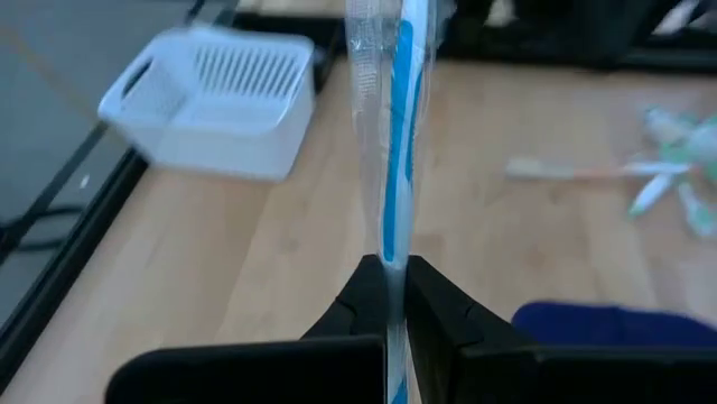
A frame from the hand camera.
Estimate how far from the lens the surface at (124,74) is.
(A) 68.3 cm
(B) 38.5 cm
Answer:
B
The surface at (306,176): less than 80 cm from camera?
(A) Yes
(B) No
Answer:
A
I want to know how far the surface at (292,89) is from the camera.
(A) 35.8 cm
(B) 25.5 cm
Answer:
A
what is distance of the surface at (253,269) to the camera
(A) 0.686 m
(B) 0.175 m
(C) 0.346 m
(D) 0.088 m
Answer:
C
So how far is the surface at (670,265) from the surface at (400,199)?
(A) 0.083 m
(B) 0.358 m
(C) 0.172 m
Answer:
B
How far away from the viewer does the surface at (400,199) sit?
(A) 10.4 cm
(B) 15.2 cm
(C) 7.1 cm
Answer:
A
